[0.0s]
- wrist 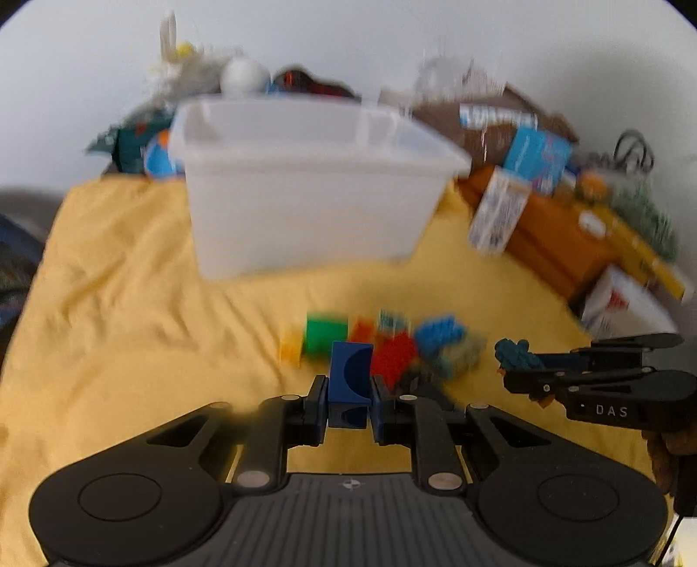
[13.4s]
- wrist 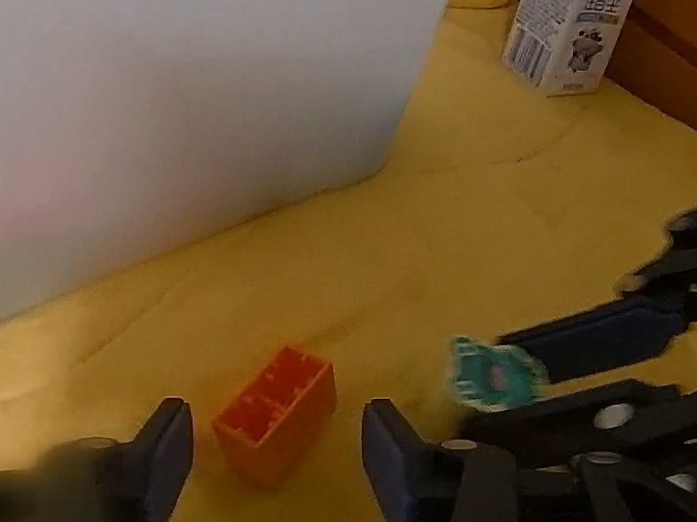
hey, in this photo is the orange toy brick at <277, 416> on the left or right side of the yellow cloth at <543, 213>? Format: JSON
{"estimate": "left"}

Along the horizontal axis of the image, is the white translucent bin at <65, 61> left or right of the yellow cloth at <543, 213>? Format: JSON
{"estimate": "left"}

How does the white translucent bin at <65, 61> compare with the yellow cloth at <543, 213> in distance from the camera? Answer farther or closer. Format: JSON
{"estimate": "closer"}

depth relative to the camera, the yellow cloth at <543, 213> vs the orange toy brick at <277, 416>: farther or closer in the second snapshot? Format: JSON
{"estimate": "farther"}

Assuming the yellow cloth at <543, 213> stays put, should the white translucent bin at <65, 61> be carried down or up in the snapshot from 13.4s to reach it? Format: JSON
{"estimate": "down"}

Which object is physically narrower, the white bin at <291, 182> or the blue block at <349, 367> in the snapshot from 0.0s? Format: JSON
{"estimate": "blue block"}

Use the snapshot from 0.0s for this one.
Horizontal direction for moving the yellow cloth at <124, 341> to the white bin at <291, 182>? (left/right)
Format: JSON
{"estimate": "right"}

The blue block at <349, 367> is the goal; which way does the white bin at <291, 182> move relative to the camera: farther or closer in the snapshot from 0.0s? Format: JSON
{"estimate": "closer"}

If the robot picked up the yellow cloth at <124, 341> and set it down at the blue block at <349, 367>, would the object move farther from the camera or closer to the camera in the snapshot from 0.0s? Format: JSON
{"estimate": "closer"}

